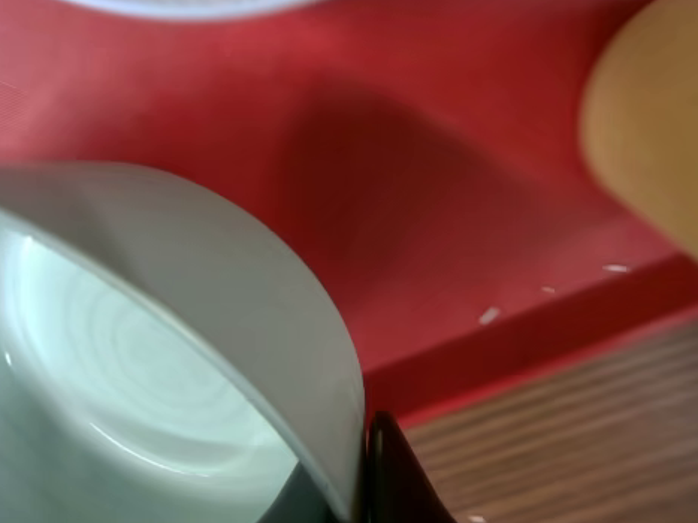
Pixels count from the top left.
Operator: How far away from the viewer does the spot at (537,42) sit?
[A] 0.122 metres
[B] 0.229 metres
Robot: A
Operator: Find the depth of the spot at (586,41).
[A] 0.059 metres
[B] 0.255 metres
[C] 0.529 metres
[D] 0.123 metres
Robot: D
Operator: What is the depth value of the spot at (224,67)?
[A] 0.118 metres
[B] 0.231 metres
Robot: A
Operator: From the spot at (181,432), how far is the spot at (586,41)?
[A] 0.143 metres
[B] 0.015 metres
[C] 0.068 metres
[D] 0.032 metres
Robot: A
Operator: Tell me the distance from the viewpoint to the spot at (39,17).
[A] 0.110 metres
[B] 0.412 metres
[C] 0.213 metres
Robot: A
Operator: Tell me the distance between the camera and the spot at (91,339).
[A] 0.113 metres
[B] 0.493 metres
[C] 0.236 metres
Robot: A
